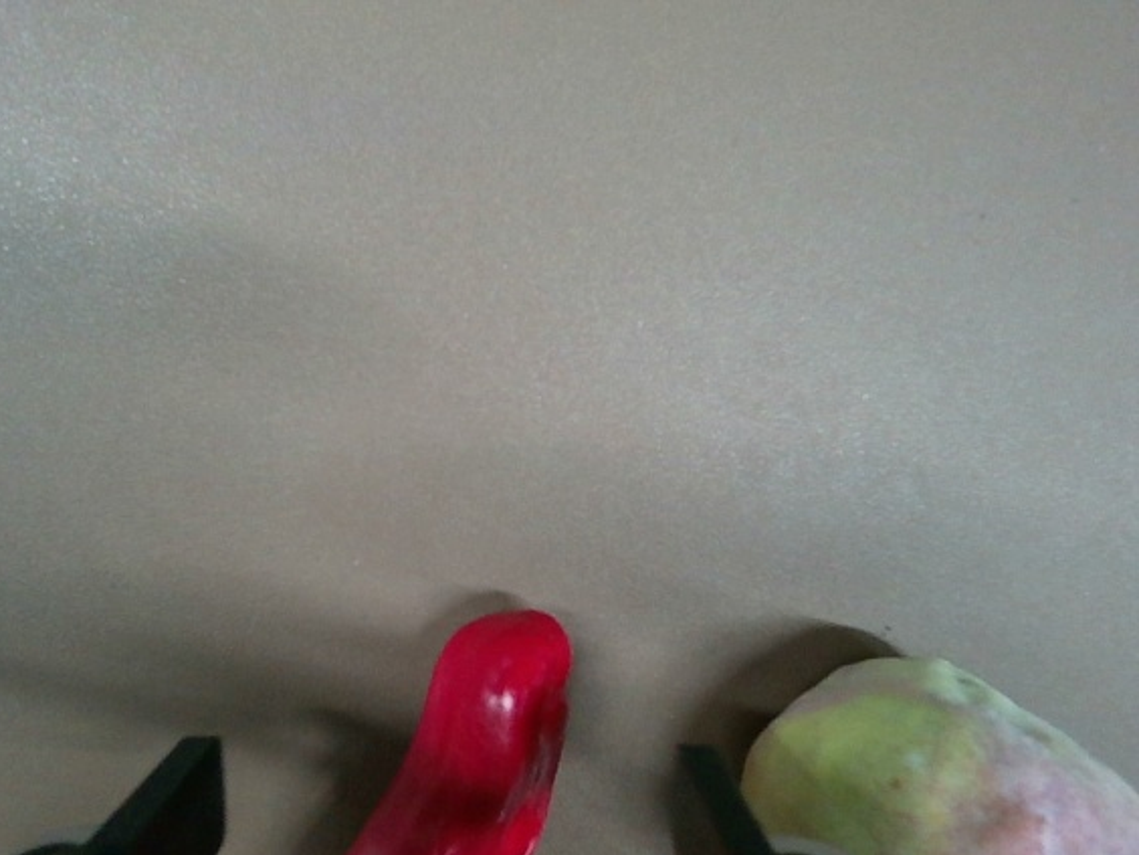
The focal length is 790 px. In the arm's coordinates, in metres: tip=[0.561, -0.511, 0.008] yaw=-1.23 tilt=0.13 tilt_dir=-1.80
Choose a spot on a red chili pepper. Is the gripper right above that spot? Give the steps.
Red chili pepper: pixel (453, 809)
Going straight down, the gripper lands at: (449, 789)
Error right in the picture ≈ 0.000 m
Error up in the picture ≈ 0.005 m, after correcting for the viewing angle (in raw pixels, the point is below the landing spot)
Picture right, in the arm's axes = (cos(yaw), sin(yaw)) = (cos(-1.23), sin(-1.23)) = (0.334, -0.942)
Picture up, in the arm's axes = (-sin(yaw), cos(yaw)) = (0.942, 0.334)
Move = error right · picture right + error up · picture up = 0.000 · (0.334, -0.942) + 0.005 · (0.942, 0.334) = (0.005, 0.002) m
Goal = tip + move = (0.561, -0.511) + (0.005, 0.002) = (0.566, -0.509) m
Length of the move = √(0.005² + 0.002²) = 0.005 m
Lined up (within 0.02 m)? 0.005 < 0.02, so yes
